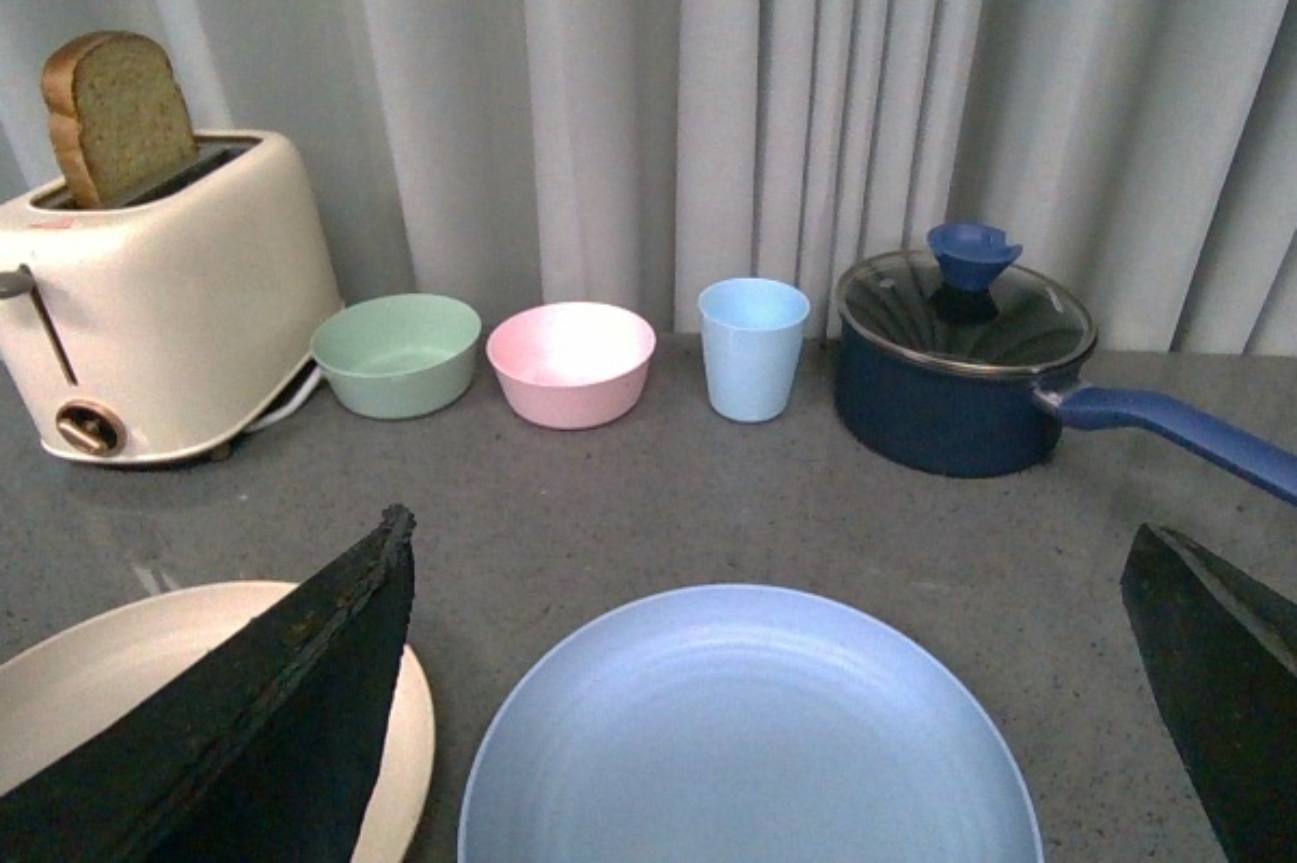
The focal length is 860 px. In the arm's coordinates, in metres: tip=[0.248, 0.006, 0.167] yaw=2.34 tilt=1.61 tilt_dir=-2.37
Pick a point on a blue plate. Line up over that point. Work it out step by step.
Blue plate: at (743, 745)
Going straight down, the gripper lands: below the picture
Error right in the picture: about 0.010 m
Error up in the picture: about 0.177 m
Picture right, in the arm's axes = (cos(yaw), sin(yaw)) = (cos(2.34), sin(2.34)) = (-0.696, 0.718)
Picture up, in the arm's axes = (-sin(yaw), cos(yaw)) = (-0.718, -0.696)
Move = error right * picture right + error up * picture up = 0.010 * (-0.696, 0.718) + 0.177 * (-0.718, -0.696) = (-0.134, -0.116) m
Target = tip + move = (0.248, 0.006) + (-0.134, -0.116) = (0.114, -0.110) m
Length of the move = sqrt((-0.134)^2 + (-0.116)^2) = 0.177 m
Lined up before moving (within 0.02 m)? 0.177 >= 0.02, so no
